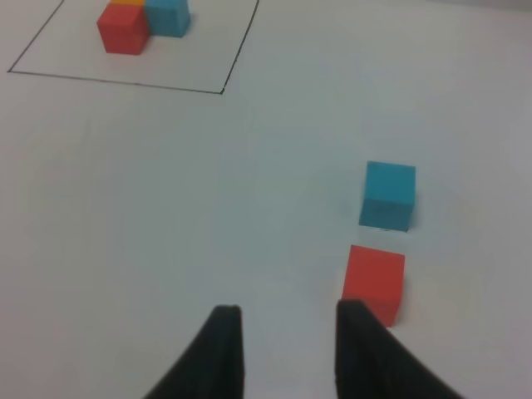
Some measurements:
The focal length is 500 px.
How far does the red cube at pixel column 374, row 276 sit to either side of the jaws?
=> Right: 3 inches
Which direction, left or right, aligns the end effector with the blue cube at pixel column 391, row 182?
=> Right
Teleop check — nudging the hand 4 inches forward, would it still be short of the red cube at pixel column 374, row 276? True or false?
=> True
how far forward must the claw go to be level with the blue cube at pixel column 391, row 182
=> Approximately 11 inches
